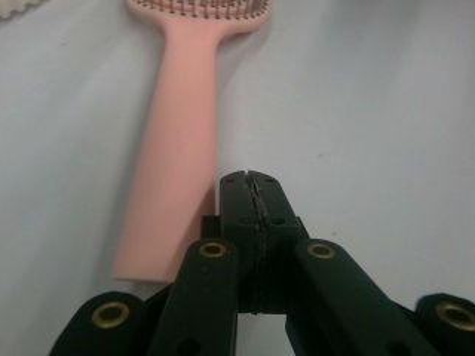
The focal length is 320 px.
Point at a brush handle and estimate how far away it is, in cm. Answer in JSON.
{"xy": [171, 200], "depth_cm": 9.4}
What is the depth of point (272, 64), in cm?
15.9
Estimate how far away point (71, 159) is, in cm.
13.0
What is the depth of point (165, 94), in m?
0.12
